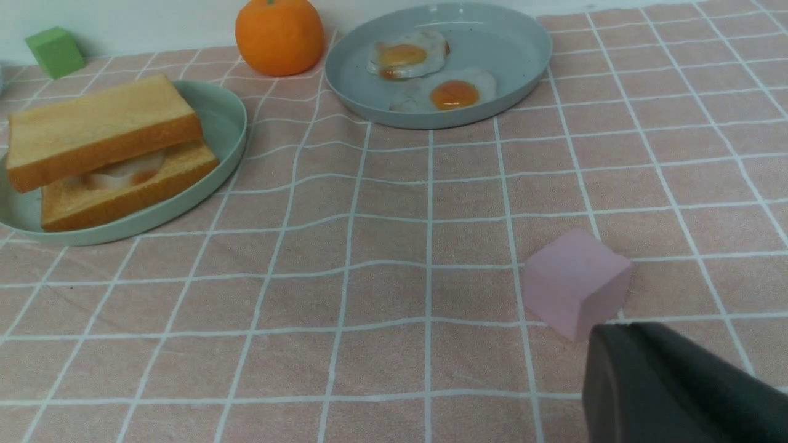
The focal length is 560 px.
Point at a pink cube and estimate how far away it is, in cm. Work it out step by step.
Location: (575, 282)
Opposite edges: (532, 255), (617, 312)
Size in the image = √((617 − 532)² + (312 − 255)²) = 102 px
Real size ≈ 5.0 cm
Depth = focal length × real size / size in the image = 560 × 5.0 / 102 = 27.5 cm
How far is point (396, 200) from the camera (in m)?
0.359
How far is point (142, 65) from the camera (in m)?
0.562
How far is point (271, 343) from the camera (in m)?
0.289
